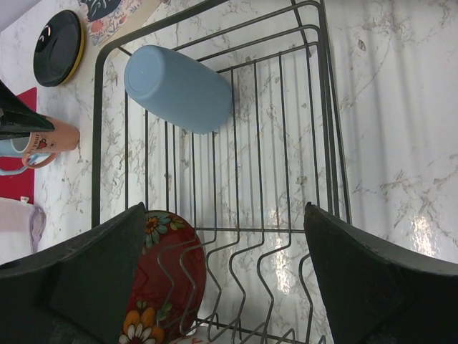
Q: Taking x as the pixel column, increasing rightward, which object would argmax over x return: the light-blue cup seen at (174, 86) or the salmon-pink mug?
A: the light-blue cup
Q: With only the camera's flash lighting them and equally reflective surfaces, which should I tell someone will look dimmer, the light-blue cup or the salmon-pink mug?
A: the salmon-pink mug
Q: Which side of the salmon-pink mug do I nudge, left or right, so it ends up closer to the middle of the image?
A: left
